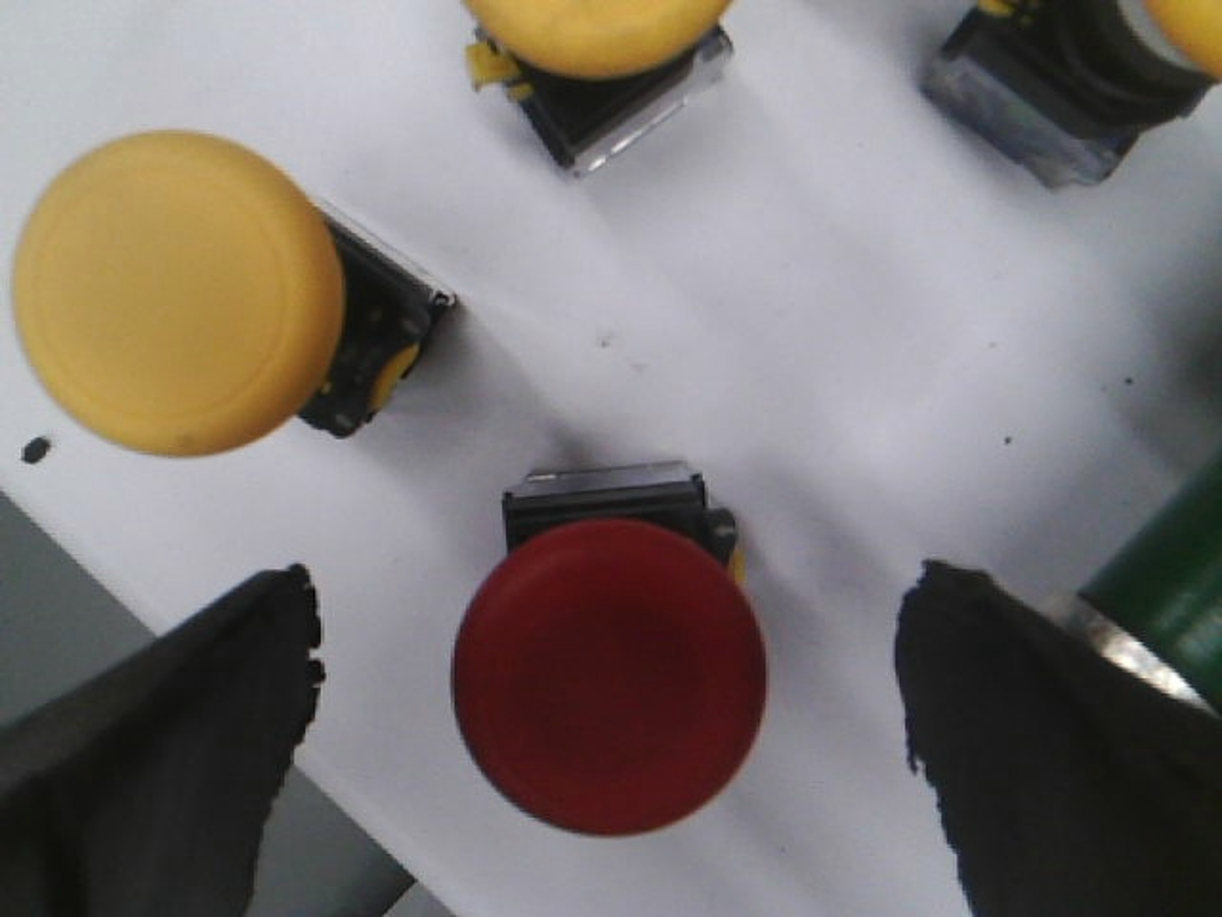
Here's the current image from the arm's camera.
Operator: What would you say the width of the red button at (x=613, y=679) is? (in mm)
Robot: 38 millimeters.
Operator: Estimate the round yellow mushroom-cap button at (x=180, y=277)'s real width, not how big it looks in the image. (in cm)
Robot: 3.7 centimeters.
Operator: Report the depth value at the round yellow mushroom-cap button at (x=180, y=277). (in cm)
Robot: 10.9 centimeters.
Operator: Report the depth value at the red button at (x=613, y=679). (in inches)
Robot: 4.4 inches.
